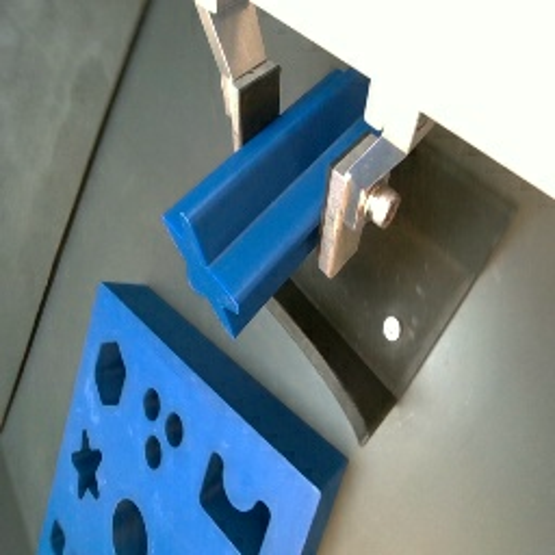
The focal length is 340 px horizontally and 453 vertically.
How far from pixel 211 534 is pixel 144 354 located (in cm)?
10.9

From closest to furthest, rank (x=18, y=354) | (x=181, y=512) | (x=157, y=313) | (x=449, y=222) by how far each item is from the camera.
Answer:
1. (x=449, y=222)
2. (x=181, y=512)
3. (x=157, y=313)
4. (x=18, y=354)

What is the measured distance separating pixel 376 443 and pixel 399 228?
10.5 centimetres

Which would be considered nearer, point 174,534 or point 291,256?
point 291,256

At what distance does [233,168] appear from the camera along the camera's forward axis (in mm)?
127

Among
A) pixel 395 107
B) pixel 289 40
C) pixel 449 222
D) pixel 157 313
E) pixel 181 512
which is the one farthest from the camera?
pixel 157 313

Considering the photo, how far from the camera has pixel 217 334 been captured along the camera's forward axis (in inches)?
11.40

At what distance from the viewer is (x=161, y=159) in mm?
337

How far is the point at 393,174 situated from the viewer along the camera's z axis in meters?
0.203

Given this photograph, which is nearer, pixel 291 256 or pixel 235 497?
pixel 291 256

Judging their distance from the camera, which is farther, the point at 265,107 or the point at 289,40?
the point at 289,40

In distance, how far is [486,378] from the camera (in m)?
0.190

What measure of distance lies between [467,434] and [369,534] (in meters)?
0.079

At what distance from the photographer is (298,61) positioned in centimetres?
26.3

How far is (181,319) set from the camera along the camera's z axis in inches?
11.93

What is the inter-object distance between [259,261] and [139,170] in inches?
11.10

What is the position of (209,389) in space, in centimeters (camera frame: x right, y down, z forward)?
(-4.2, 5.5, 22.9)

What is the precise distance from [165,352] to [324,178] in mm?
168

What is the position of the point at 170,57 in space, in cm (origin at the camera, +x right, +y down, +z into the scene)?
(-10.1, -16.7, 33.8)

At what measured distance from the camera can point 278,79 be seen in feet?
0.465

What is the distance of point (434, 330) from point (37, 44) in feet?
1.375

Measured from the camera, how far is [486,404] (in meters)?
0.190

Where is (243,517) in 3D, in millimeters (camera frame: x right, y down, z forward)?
(-19, 124, 235)
